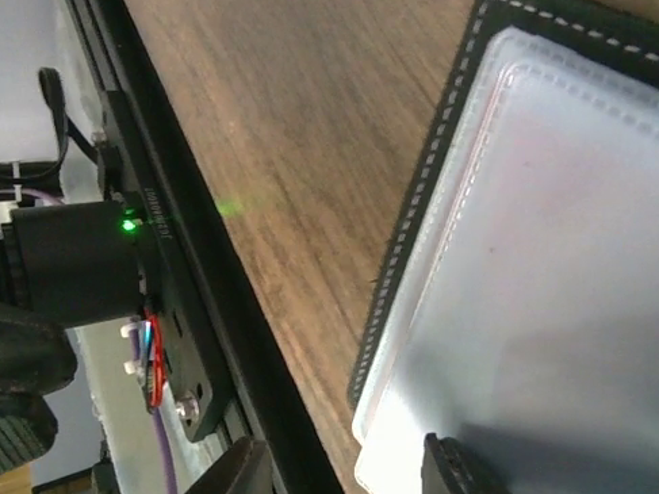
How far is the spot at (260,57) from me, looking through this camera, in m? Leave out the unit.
0.164
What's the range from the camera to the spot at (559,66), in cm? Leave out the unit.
7.0
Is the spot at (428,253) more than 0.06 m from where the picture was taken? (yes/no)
Yes.
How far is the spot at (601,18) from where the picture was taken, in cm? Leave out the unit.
7.3
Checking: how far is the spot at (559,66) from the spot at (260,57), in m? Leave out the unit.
0.112
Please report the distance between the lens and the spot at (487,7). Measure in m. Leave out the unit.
0.088
